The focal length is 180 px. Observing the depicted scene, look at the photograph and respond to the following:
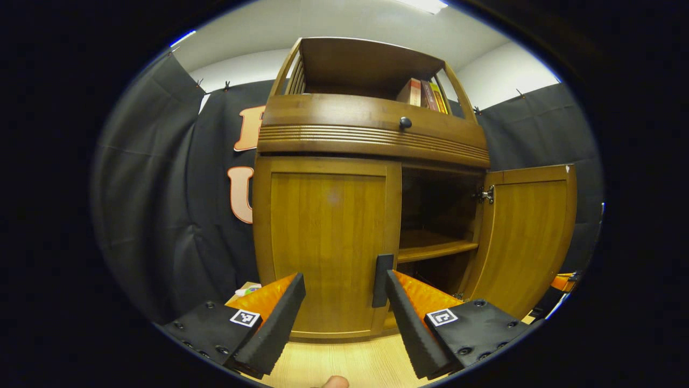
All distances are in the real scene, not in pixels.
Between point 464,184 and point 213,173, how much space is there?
3.539ft

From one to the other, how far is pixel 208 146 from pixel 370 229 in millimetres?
938

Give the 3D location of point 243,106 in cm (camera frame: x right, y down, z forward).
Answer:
(-58.3, -59.5, 74.3)

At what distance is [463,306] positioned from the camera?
61 millimetres

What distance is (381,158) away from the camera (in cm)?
30.6

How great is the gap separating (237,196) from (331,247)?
0.638 m

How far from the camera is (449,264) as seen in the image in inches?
18.37

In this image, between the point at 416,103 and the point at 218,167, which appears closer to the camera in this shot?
the point at 416,103

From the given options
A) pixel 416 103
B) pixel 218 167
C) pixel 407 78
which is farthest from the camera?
pixel 218 167

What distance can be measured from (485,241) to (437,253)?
0.490 feet

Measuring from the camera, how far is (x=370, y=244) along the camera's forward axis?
0.305 meters

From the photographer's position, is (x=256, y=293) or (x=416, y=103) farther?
(x=416, y=103)

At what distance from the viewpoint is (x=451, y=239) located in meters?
0.436

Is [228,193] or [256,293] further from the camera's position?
[228,193]

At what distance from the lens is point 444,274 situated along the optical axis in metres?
0.483

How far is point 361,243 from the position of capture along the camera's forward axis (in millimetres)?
303

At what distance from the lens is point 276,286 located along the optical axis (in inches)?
4.52

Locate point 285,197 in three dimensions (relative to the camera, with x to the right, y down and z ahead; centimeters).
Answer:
(-9.9, 0.0, 28.2)

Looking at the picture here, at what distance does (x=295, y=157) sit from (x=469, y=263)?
0.543m

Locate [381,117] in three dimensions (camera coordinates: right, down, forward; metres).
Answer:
(0.074, -0.177, 0.299)

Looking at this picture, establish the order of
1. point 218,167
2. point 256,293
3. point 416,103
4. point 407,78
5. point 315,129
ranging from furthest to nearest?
point 218,167, point 407,78, point 416,103, point 315,129, point 256,293

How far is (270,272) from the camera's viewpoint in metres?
0.275

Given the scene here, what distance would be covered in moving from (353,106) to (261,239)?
330 mm
